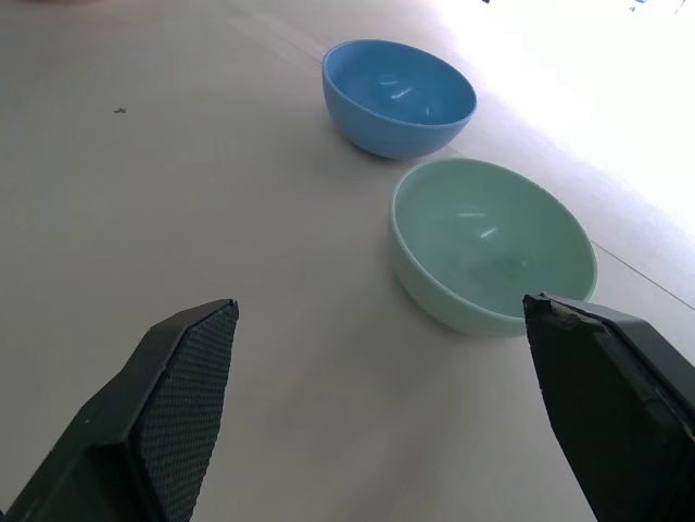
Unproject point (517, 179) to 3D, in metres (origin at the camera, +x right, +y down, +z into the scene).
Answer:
(0.120, -0.055, 0.290)

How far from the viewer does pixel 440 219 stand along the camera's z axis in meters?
0.298

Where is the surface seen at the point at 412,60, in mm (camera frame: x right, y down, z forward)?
(63, -180, 382)

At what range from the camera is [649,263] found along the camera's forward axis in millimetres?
356

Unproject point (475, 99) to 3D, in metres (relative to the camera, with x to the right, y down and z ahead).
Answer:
(0.106, -0.129, 0.340)

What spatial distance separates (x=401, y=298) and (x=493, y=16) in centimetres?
57.4

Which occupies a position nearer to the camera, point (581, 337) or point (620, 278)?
point (581, 337)

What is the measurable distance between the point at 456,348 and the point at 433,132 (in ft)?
0.516

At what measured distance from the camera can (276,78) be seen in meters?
0.407

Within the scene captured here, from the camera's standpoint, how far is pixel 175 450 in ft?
0.222

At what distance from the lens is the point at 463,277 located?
28.2 centimetres

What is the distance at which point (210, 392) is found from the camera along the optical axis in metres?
0.084

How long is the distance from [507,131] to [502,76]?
0.123 metres

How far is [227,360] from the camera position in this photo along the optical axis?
3.74 inches

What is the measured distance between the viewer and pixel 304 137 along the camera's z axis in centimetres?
35.6

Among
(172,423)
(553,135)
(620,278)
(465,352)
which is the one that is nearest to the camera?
(172,423)

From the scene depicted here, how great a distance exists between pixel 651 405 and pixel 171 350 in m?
0.074

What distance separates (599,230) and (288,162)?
0.899 feet

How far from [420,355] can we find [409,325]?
20mm

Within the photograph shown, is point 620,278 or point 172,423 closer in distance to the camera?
point 172,423

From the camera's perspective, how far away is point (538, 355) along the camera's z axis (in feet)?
0.310

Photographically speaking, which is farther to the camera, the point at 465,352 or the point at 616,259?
the point at 616,259

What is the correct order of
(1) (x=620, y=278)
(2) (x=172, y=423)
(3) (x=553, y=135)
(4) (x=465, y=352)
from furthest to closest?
(3) (x=553, y=135), (1) (x=620, y=278), (4) (x=465, y=352), (2) (x=172, y=423)
